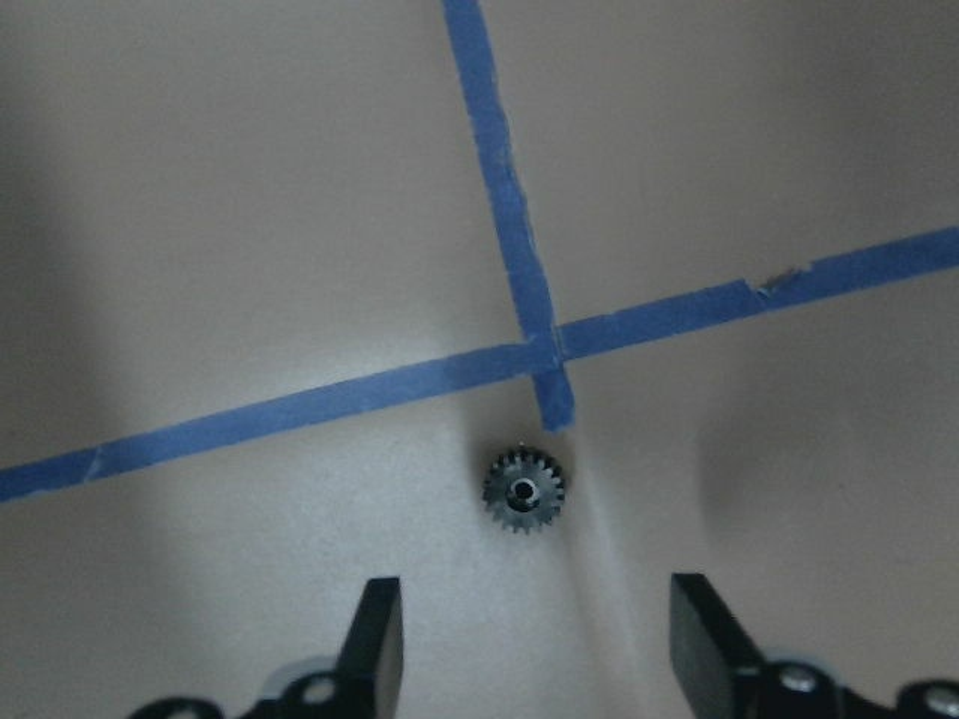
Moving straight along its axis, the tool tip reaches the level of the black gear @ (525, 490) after 3.3cm.
